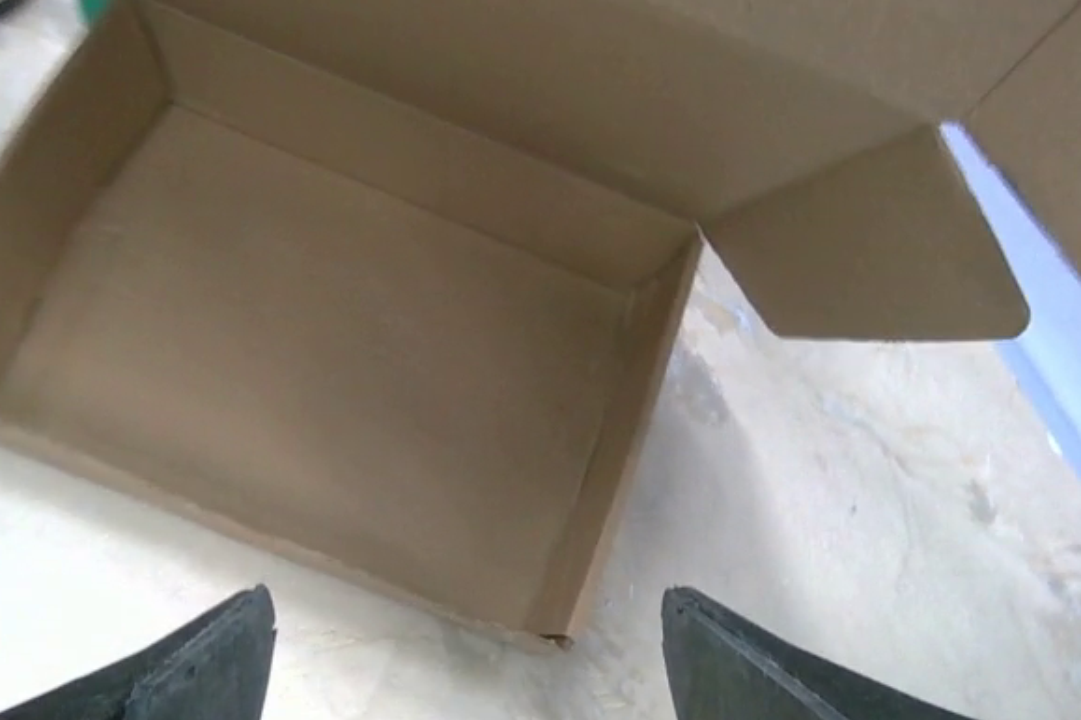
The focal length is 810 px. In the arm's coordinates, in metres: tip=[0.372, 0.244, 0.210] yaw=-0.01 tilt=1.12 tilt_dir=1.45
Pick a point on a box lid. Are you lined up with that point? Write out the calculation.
Box lid: at (747, 97)
Spot straight below the gripper: (362, 635)
Gap right in the image ~ 0.081 m
Gap up in the image ~ 0.134 m
Image right, in the arm's axes = (cos(yaw), sin(yaw)) = (cos(-0.01), sin(-0.01)) = (1.000, -0.010)
Image up, in the arm's axes = (-sin(yaw), cos(yaw)) = (0.010, 1.000)
Move = gap right * image right + gap up * image up = 0.081 * (1.000, -0.010) + 0.134 * (0.010, 1.000) = (0.082, 0.133) m
Goal = tip + move = (0.372, 0.244) + (0.082, 0.133) = (0.454, 0.377) m
Length of the move = sqrt(0.082**2 + 0.133**2) = 0.156 m
Lined up (within 0.02 m)? 0.156 >= 0.02, so no
